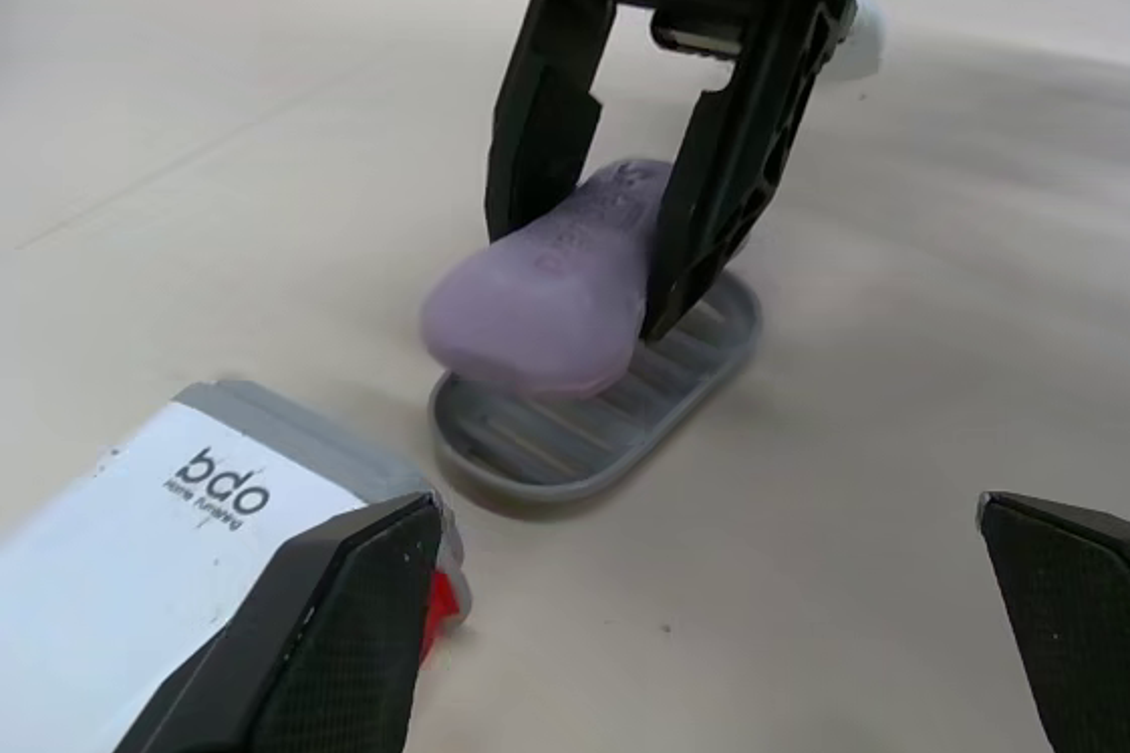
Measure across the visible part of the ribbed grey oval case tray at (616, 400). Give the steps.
Physical size ≈ 8.0 cm
Opposite edges: (443, 462), (754, 351)
Size in pixels = √((754 - 443)² + (462 - 351)²) = 330 px
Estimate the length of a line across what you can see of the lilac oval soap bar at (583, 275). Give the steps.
Physical size ≈ 3.6 cm
Opposite edges: (469, 256), (646, 287)
Size in pixels = √((646 - 469)² + (287 - 256)²) = 180 px
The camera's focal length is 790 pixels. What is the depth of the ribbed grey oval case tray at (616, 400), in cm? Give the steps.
Depth = focal length · physical size / size in pixels = 790 · 8.0 / 330 = 19.2 cm
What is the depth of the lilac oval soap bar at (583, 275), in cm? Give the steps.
Depth = focal length · physical size / size in pixels = 790 · 3.6 / 180 = 15.8 cm
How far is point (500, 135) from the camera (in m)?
0.173
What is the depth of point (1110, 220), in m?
0.239
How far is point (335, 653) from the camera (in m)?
0.069
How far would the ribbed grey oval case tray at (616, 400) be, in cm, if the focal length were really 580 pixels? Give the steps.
Depth = focal length · physical size / size in pixels = 580 · 8.0 / 330 = 14.1 cm
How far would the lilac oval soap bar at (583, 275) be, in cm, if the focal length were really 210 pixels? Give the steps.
Depth = focal length · physical size / size in pixels = 210 · 3.6 / 180 = 4.2 cm
